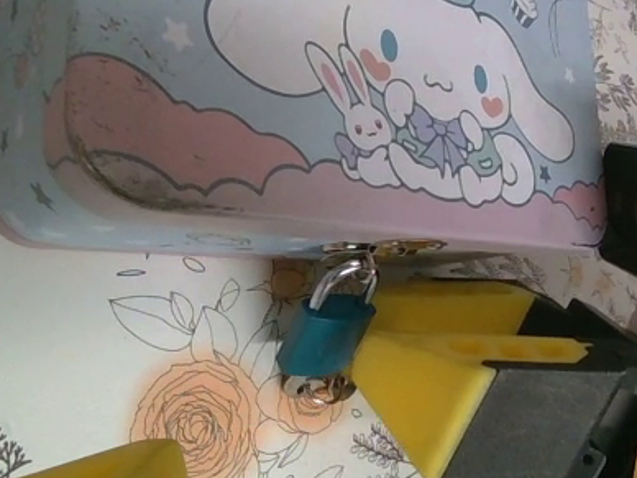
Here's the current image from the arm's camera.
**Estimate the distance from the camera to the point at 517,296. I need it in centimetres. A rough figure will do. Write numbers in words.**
Twenty-one centimetres

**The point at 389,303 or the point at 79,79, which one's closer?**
The point at 79,79

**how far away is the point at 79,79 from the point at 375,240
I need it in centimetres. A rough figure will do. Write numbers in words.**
Eight centimetres

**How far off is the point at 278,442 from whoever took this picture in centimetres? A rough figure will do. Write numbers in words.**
Twenty-one centimetres

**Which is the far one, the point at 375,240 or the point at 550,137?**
The point at 550,137

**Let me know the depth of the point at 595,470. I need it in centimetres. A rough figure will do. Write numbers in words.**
Sixteen centimetres

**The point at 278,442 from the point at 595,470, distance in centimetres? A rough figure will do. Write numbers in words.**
Ten centimetres

